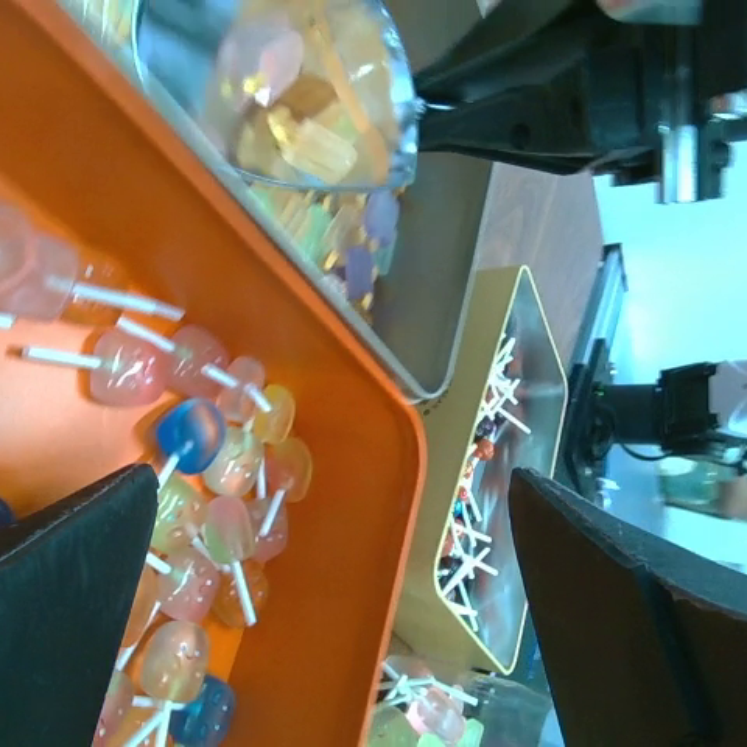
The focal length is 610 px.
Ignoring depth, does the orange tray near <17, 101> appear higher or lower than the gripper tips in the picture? Higher.
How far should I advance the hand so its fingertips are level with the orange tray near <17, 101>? 41 millimeters.
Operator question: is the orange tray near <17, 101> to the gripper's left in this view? Yes.
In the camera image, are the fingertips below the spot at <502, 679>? No.
